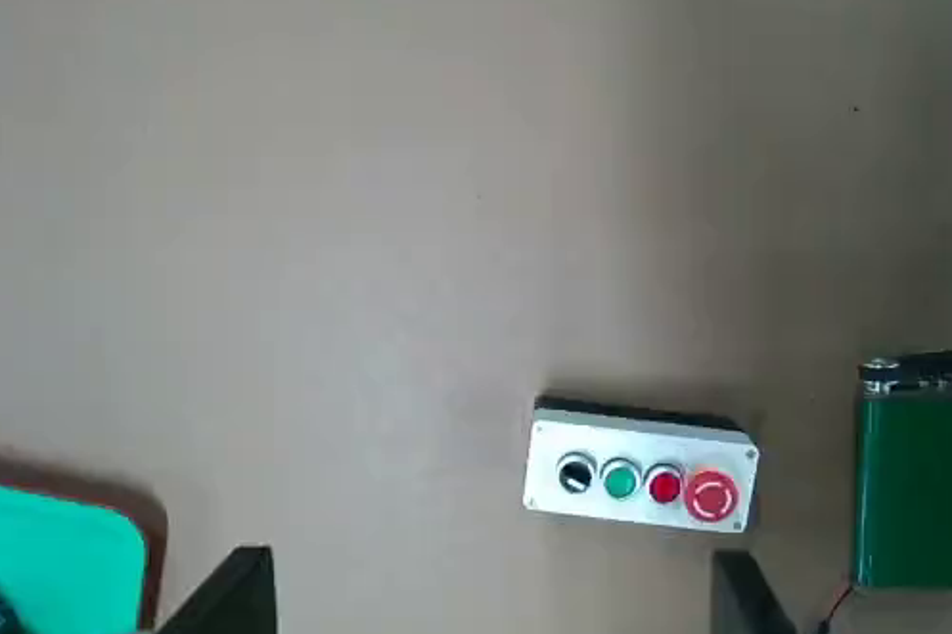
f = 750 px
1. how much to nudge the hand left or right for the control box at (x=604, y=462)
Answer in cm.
5.1 centimeters right.
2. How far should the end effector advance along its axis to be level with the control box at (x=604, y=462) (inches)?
15.4 inches.
